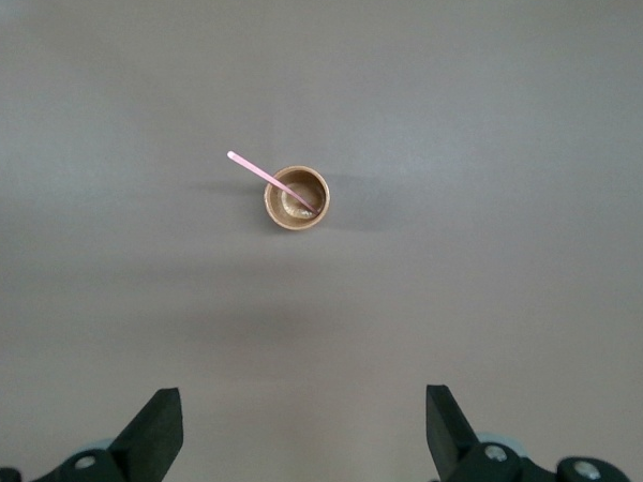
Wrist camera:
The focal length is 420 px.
### How much distance separates the camera from point (169,442)?
About 139 mm

### Which has more distance from the camera: the pink chopstick seen at (268,177) or point (582,10)?
Point (582,10)

### Tell me how far into the scene point (241,405) sits, measured from the camera.
About 683 mm

### Next, the distance between the pink chopstick seen at (268,177) and point (45,11).
About 464 mm

### Depth of point (45,11) from the viewer?
About 632 mm

### Give me the range from the camera to point (472,14).
About 602 mm

### Tell me the distance between the camera and point (11,160).
About 659 mm

### Please compute the straight-line distance between point (241,405) and point (472,14).
About 706 mm

